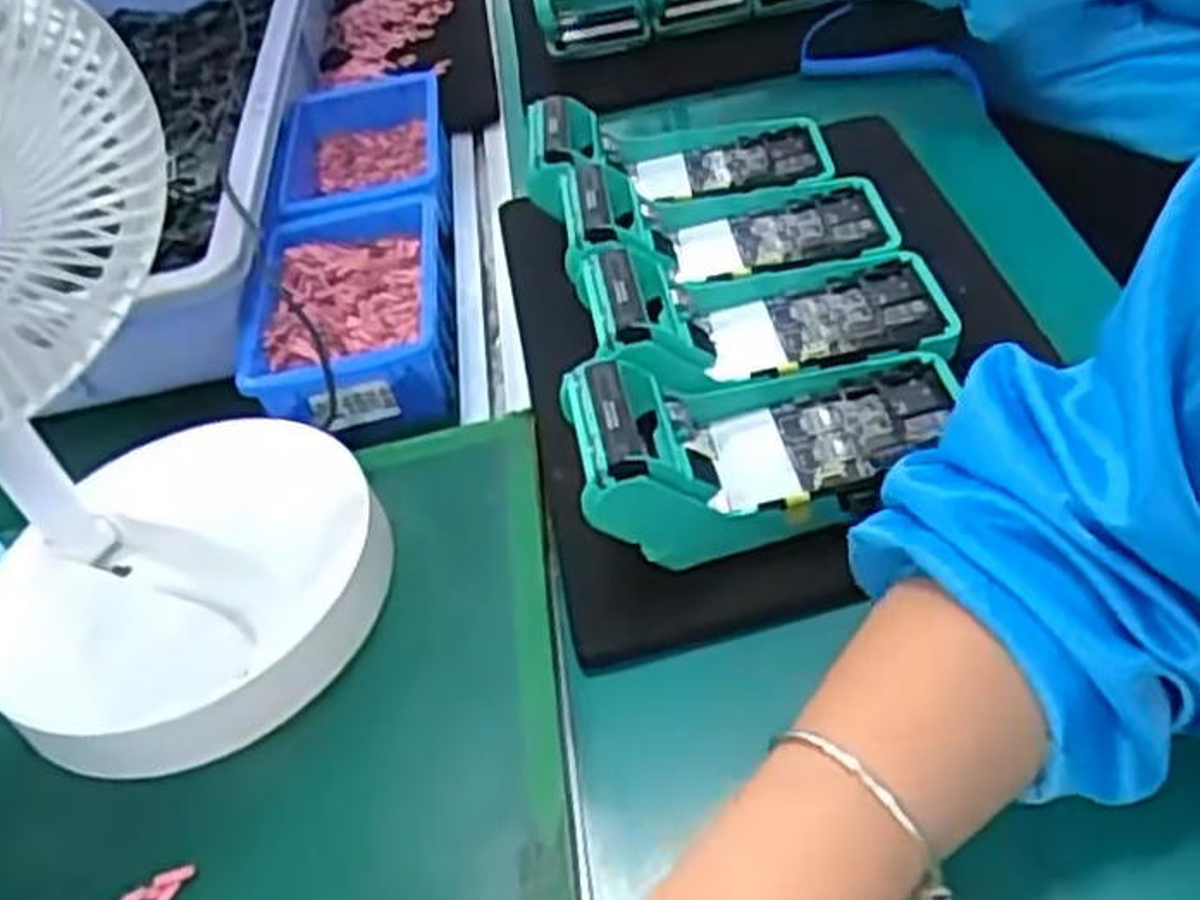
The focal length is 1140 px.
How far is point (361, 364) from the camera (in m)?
0.582
